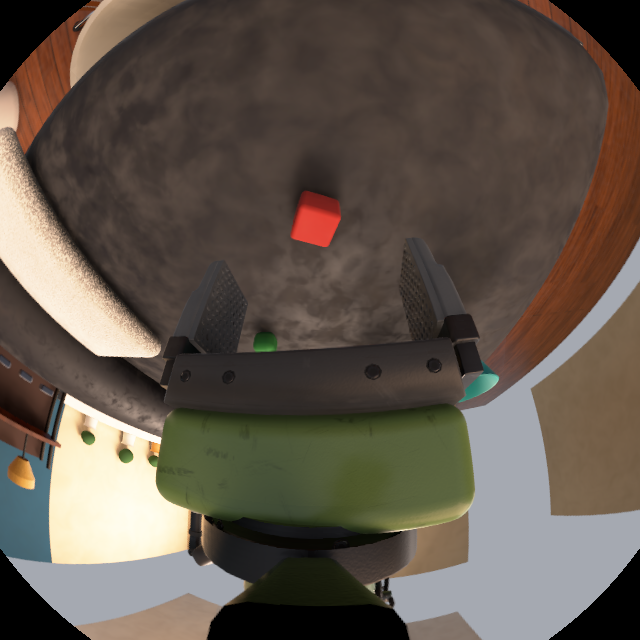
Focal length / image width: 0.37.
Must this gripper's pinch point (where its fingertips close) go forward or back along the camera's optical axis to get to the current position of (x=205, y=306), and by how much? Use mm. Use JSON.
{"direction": "back", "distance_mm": 29}

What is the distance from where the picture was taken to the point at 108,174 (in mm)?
138

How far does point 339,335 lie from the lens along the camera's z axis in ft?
1.191

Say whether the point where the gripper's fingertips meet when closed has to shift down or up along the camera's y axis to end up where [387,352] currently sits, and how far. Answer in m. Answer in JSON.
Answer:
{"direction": "down", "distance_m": 0.035}

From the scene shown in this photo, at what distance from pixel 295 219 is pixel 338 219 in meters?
0.034

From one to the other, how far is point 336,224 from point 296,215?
3.2cm

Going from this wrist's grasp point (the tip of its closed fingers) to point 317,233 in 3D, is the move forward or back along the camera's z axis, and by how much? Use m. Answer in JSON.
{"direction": "forward", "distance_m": 0.053}

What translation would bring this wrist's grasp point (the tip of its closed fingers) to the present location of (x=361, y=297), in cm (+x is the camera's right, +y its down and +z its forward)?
(5.4, -0.2, 16.4)

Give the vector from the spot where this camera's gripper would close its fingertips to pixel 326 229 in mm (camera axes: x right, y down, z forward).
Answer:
(7, -46, 50)

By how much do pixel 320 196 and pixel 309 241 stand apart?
4.1 centimetres

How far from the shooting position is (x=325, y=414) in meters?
0.061

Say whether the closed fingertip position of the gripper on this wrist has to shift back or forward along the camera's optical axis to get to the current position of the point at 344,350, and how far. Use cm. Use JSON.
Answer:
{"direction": "back", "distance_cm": 6.1}

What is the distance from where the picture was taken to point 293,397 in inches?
2.43

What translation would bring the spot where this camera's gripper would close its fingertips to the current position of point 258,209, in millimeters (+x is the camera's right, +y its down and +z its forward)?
(-54, -75, 68)

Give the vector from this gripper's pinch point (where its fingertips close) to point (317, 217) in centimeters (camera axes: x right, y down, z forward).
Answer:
(0.0, -5.2, 4.1)

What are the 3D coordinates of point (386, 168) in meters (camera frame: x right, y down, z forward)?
(0.055, -0.125, 0.163)

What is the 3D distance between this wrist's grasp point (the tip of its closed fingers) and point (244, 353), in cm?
7.1

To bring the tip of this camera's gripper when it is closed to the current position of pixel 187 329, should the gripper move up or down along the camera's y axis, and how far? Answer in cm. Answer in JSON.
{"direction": "down", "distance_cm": 3.0}

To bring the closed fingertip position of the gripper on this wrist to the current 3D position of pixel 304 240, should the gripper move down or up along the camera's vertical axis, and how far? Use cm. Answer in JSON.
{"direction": "up", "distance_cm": 3.9}

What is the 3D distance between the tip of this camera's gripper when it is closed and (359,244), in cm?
11.9
